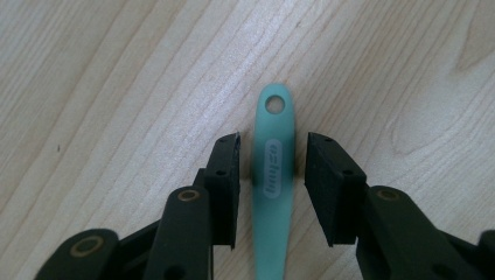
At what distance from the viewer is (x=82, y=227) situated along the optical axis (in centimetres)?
12.2

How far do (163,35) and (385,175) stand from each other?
115 millimetres

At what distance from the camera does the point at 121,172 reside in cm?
11.7

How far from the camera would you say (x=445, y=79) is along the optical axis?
4.15 inches

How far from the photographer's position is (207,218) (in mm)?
61

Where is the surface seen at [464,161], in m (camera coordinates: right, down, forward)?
(0.094, 0.009, 0.109)

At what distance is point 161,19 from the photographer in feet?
0.36

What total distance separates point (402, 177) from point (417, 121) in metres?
0.03

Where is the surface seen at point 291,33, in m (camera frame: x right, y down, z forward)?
(0.018, -0.045, 0.107)

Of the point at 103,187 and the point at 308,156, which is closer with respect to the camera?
the point at 308,156

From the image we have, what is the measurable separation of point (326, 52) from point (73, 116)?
11.7 centimetres

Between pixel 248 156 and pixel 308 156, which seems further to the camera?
pixel 248 156

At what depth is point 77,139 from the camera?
0.12 metres

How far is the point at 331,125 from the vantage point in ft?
0.36

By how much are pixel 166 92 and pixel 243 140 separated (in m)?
0.04

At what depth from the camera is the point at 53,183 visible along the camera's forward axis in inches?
4.72
